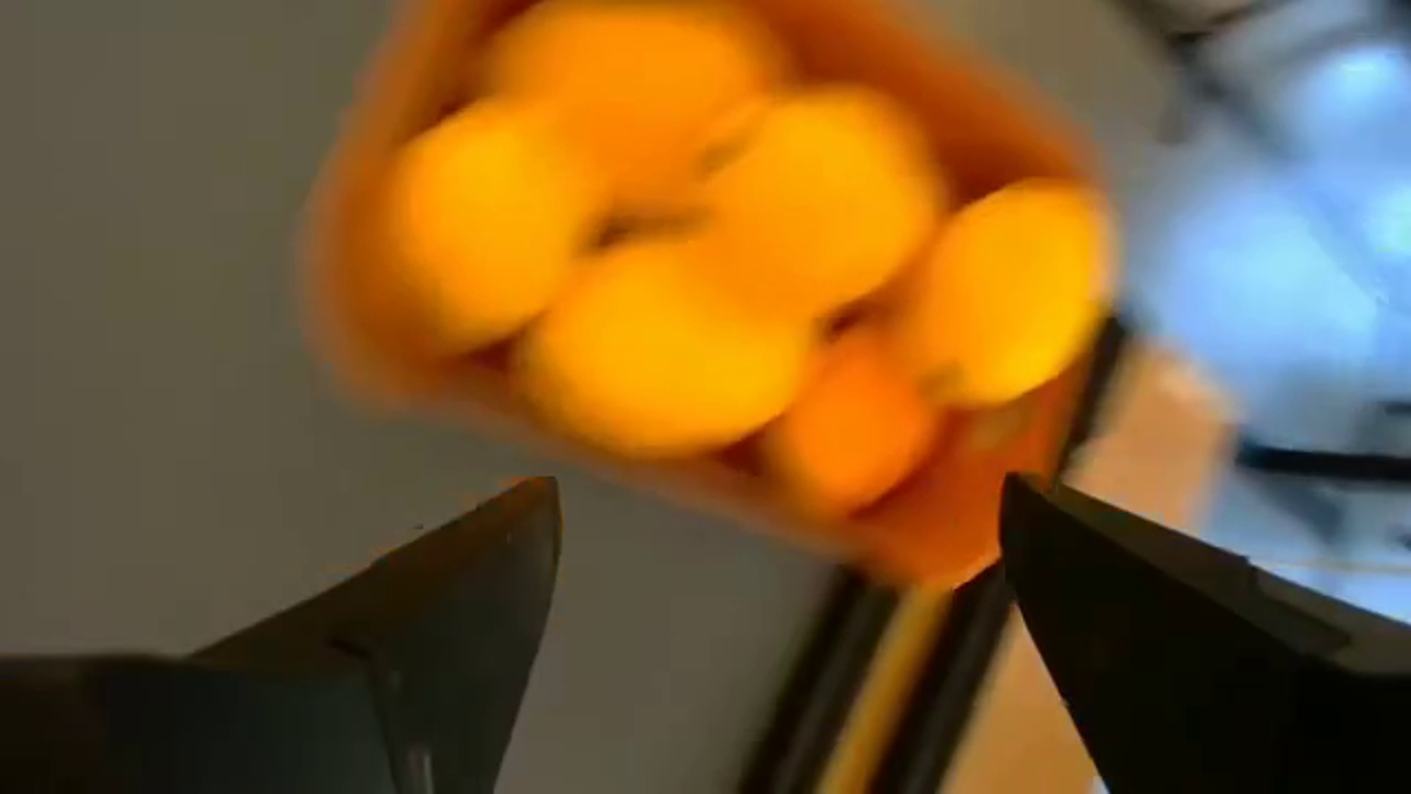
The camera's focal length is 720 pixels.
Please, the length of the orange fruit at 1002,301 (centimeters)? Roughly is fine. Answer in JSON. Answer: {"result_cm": 8}
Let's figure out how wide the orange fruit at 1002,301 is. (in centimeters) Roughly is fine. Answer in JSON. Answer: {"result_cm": 6}
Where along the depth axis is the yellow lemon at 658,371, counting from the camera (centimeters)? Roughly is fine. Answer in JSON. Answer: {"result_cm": 20}
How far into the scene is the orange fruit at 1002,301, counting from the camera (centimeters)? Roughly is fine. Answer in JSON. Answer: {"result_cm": 22}
